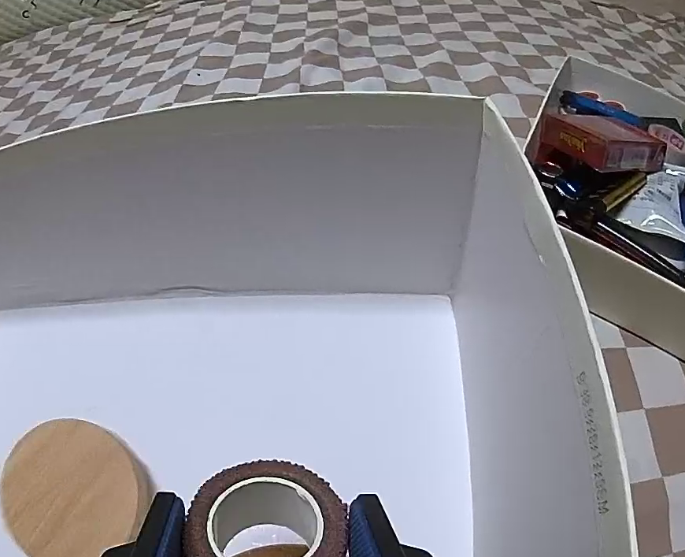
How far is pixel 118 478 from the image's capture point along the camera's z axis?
17.3 centimetres

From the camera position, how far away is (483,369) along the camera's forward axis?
190mm

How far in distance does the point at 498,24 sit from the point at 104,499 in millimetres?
655

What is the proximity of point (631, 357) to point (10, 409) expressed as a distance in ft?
1.129

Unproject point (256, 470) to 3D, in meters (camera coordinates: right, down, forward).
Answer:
(-0.022, 0.049, 0.116)

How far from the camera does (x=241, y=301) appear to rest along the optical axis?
9.93 inches

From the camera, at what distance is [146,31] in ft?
1.971

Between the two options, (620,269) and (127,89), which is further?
(127,89)

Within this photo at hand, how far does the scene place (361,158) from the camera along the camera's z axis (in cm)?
19.3

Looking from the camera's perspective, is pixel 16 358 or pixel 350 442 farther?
pixel 16 358

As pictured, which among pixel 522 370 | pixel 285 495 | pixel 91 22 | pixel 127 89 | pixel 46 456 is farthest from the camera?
pixel 91 22

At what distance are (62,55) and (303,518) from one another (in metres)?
0.747

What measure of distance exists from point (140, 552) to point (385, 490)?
5.00 inches

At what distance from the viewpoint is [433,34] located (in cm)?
52.3

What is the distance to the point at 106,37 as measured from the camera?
2.014ft

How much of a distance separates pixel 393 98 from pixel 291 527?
0.489 feet

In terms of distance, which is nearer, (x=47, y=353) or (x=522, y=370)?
(x=522, y=370)

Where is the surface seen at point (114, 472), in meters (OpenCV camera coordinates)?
(-0.095, 0.079, 0.174)

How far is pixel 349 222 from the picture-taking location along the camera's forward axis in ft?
0.715

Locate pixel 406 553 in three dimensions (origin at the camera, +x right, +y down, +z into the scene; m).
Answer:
(0.015, 0.054, 0.086)

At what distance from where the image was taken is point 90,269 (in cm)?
23.7

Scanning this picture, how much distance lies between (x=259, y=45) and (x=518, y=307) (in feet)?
1.559

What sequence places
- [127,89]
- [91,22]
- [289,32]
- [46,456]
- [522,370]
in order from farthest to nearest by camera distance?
[91,22] → [289,32] → [127,89] → [46,456] → [522,370]
